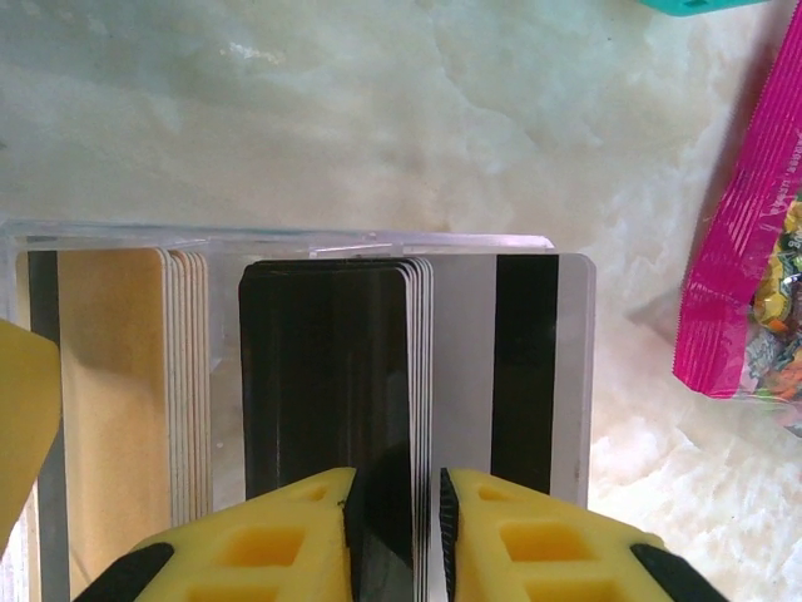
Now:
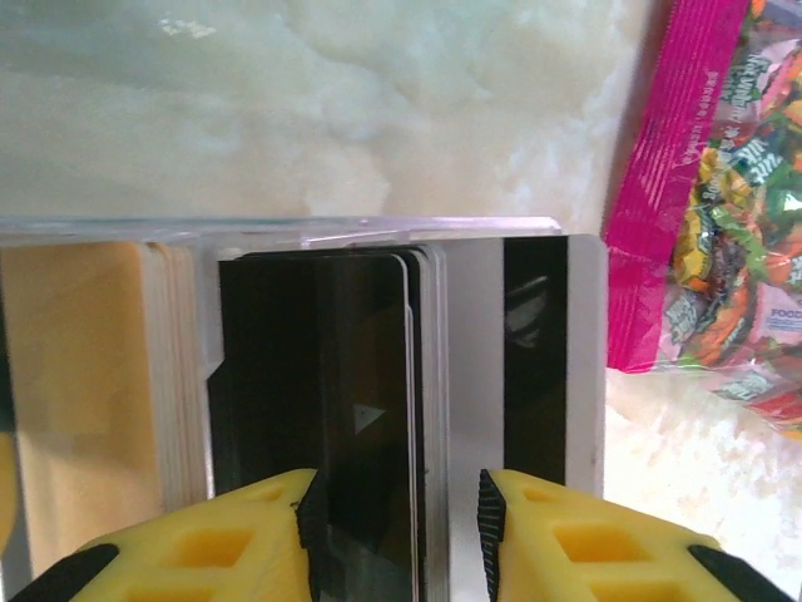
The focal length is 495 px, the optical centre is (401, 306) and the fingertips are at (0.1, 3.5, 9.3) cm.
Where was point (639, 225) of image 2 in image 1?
[724, 266]
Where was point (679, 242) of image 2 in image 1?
[762, 285]
